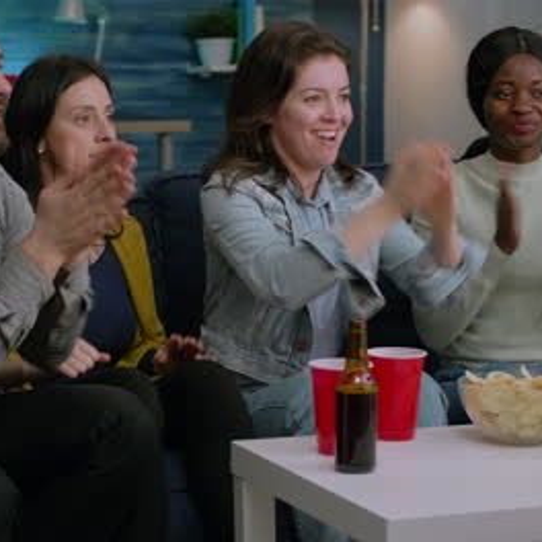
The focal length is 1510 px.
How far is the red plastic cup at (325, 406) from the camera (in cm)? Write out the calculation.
Endpoints: (327, 357), (327, 455)
Real span ≈ 13.2 cm
Span in the image = 455 - 357 = 98 px
Distance = focal length * real span / span in the image = 1510 * 13.2 / 98 = 203.4 cm
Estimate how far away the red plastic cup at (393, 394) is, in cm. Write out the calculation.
Endpoints: (397, 346), (397, 441)
Real span ≈ 13.2 cm
Span in the image = 441 - 346 = 95 px
Distance = focal length * real span / span in the image = 1510 * 13.2 / 95 = 209.8 cm
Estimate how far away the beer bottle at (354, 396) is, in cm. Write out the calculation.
Endpoints: (358, 319), (355, 474)
Real span ≈ 19.9 cm
Span in the image = sqrt((358 - 355)^2 + (474 - 319)^2) = 155 px
Distance = focal length * real span / span in the image = 1510 * 19.9 / 155 = 193.9 cm
